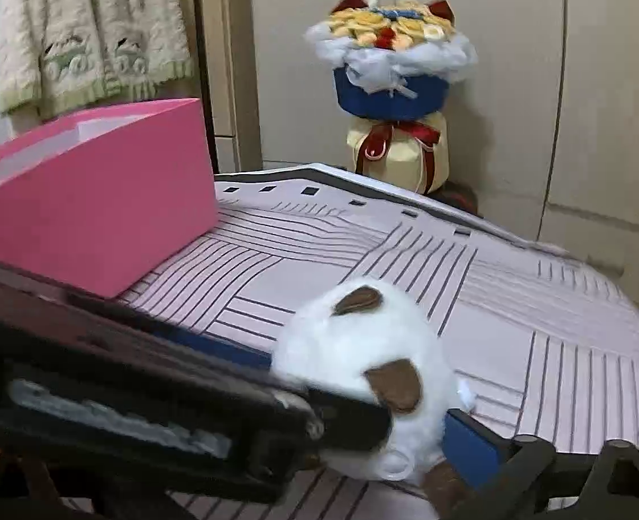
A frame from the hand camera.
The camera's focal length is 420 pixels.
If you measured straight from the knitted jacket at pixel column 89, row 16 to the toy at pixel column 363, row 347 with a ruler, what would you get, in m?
1.144

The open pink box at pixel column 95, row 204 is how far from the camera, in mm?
245

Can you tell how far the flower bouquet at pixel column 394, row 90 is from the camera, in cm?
62.5

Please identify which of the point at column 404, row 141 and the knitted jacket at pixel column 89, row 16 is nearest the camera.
point at column 404, row 141

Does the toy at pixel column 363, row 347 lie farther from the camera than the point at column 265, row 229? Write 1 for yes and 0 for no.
0

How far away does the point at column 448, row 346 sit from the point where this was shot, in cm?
22.4

